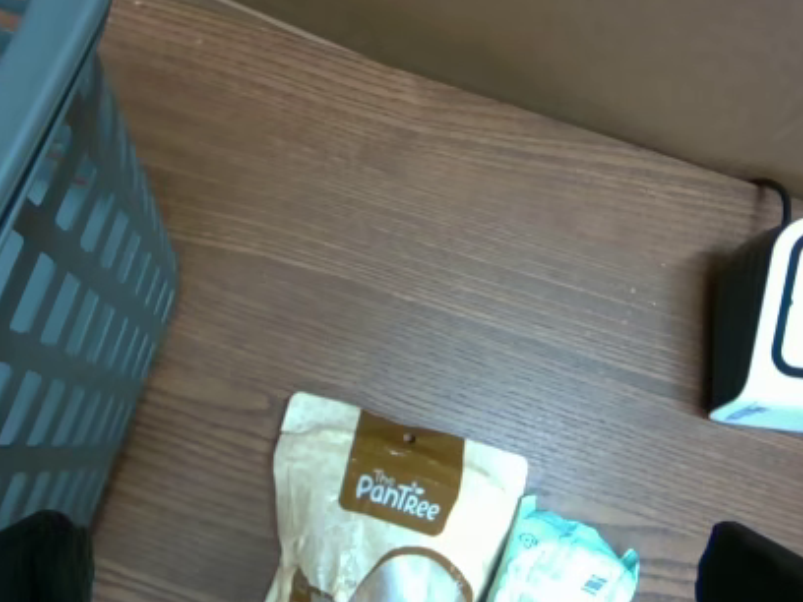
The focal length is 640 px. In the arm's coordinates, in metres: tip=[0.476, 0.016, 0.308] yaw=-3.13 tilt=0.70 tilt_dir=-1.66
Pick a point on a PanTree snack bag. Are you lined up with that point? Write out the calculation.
PanTree snack bag: pixel (398, 492)
Where the gripper would land, going straight down: (344, 500)
Offset right in the image ≈ 0.031 m
Offset up in the image ≈ 0.005 m
Image right, in the arm's axes = (cos(yaw), sin(yaw)) = (cos(-3.13), sin(-3.13)) = (-1.000, -0.012)
Image up, in the arm's axes = (-sin(yaw), cos(yaw)) = (0.012, -1.000)
Move = offset right * image right + offset up * image up = 0.031 * (-1.000, -0.012) + 0.005 * (0.012, -1.000) = (-0.031, -0.005) m
New position = tip + move = (0.476, 0.016) + (-0.031, -0.005) = (0.445, 0.011) m
Length of the move = sqrt((-0.031)^2 + (-0.005)^2) = 0.031 m
Lined up (within 0.02 m)? 0.031 >= 0.02, so no
